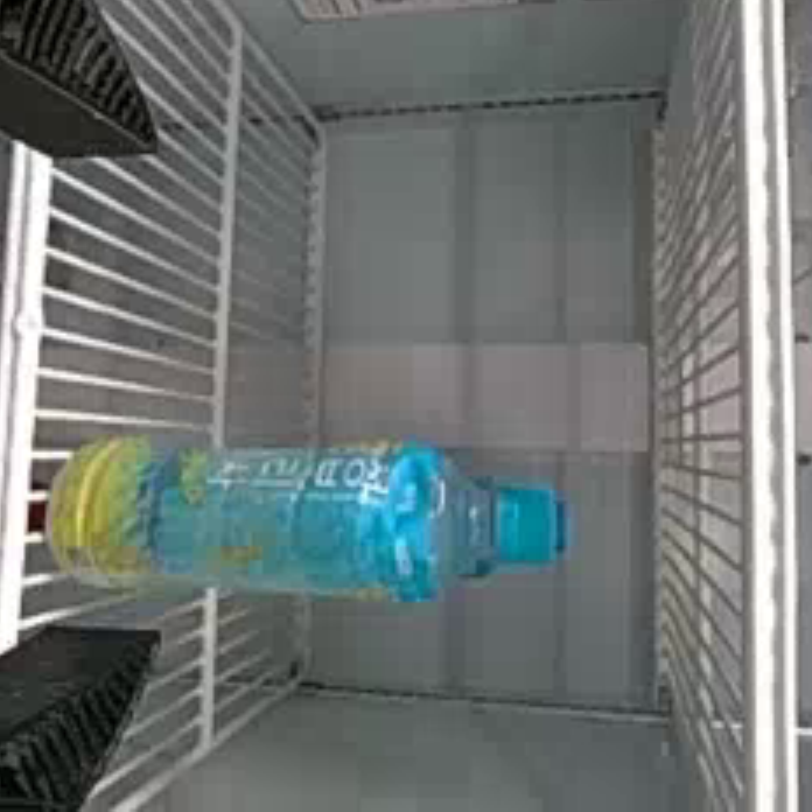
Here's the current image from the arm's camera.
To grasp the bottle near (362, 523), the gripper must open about 0.06 metres.
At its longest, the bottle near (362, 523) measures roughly 0.21 metres.
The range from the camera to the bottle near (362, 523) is 0.28 metres.
